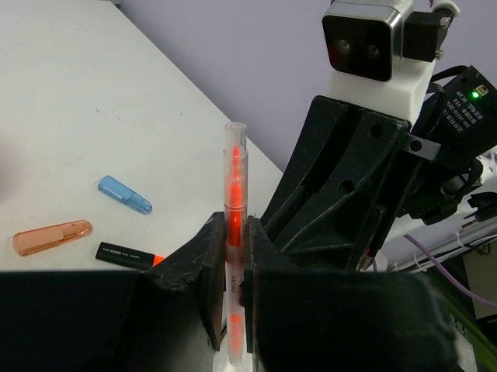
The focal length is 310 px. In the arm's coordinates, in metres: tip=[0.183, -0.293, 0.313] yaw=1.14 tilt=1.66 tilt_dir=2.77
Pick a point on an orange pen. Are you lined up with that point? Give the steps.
Orange pen: at (235, 182)
Going straight down, the gripper lands at: (86, 367)
Error right in the picture ≈ -0.016 m (as if seen from straight overhead; perspective puts the point's pixel right of the landing spot)
Error up in the picture ≈ -0.003 m
Picture right, in the arm's axes = (cos(yaw), sin(yaw)) = (cos(1.14), sin(1.14)) = (0.418, 0.909)
Picture up, in the arm's axes = (-sin(yaw), cos(yaw)) = (-0.909, 0.418)
Move = error right × picture right + error up × picture up = -0.016 × (0.418, 0.909) + (-0.003) × (-0.909, 0.418) = (-0.004, -0.016) m
Target = tip + move = (0.183, -0.293) + (-0.004, -0.016) = (0.179, -0.309) m
Distance to move = √((-0.004)² + (-0.016)²) = 0.016 m
Lined up (within 0.02 m)? 0.016 < 0.02, so yes
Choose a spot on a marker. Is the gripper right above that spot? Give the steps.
Marker: at (29, 242)
Going straight down, the gripper lands at: (86, 367)
Error right in the picture ≈ -0.108 m
Error up in the picture ≈ 0.109 m
Picture right, in the arm's axes = (cos(yaw), sin(yaw)) = (cos(1.14), sin(1.14)) = (0.418, 0.909)
Picture up, in the arm's axes = (-sin(yaw), cos(yaw)) = (-0.909, 0.418)
Move = error right × picture right + error up × picture up = -0.108 × (0.418, 0.909) + 0.109 × (-0.909, 0.418) = (-0.144, -0.053) m
Target = tip + move = (0.183, -0.293) + (-0.144, -0.053) = (0.039, -0.346) m
Distance to move = √((-0.144)² + (-0.053)²) = 0.153 m
Lined up (within 0.02 m)? 0.153 ≥ 0.02, so no
